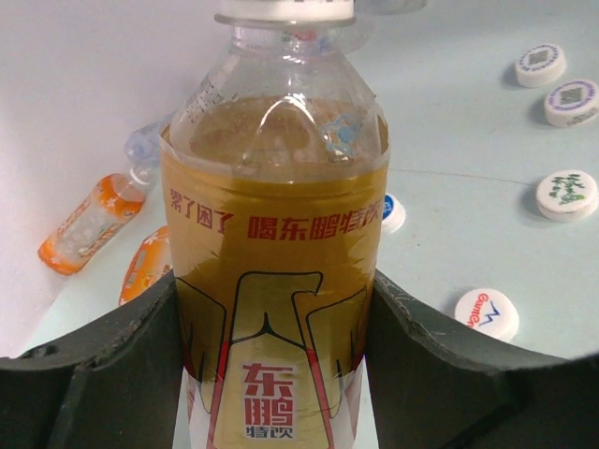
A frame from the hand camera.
depth from camera for the amber tea bottle near <275, 243>
(Unit: centimeters) Return JSON.
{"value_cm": 8.9}
In this image, is the spot at <219, 126> over 6 cm away from the camera? Return JSON.
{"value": true}
Quick one: depth of the spot at <13, 327> (centimeters)? Return JSON.
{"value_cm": 59.1}
What's the distance to the spot at <291, 28> from the camera position (centimeters)? Return JSON.
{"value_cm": 8.2}
depth from camera for the spot at <340, 389>
(Unit: centimeters) Return JSON.
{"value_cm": 11.8}
